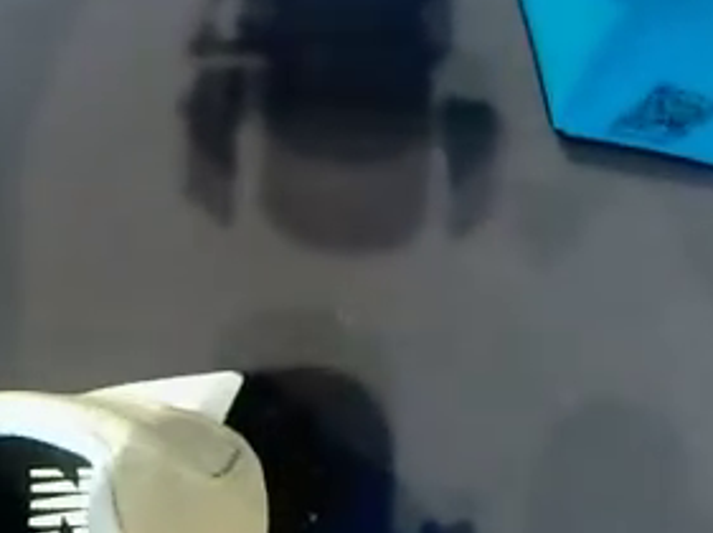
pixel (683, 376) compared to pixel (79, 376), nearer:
pixel (79, 376)
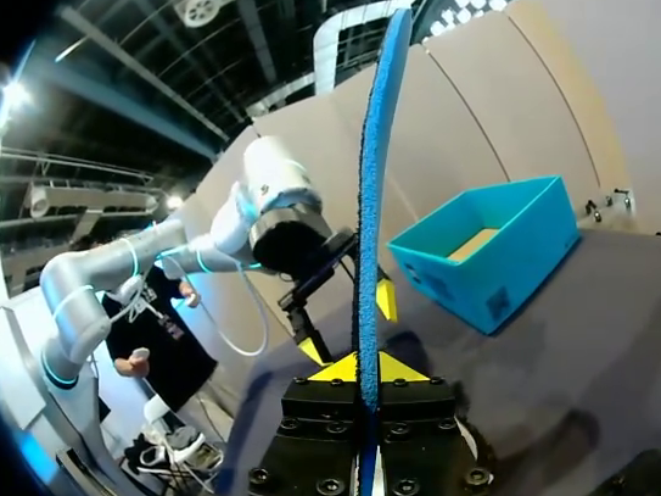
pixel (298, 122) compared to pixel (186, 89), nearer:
pixel (298, 122)
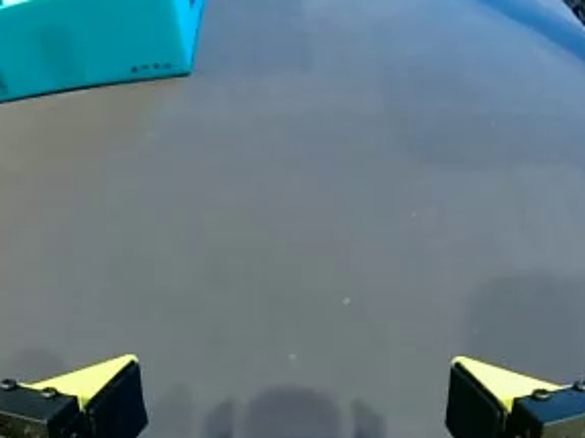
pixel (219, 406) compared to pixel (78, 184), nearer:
pixel (219, 406)
